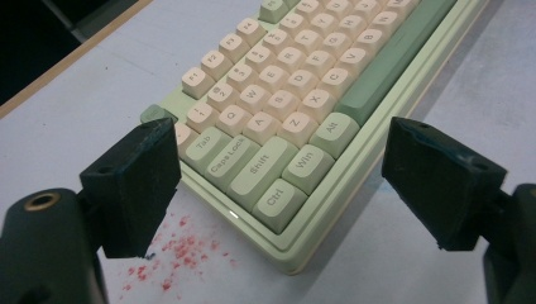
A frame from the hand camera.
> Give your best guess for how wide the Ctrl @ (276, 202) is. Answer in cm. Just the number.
2
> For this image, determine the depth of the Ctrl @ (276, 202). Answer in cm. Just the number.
13
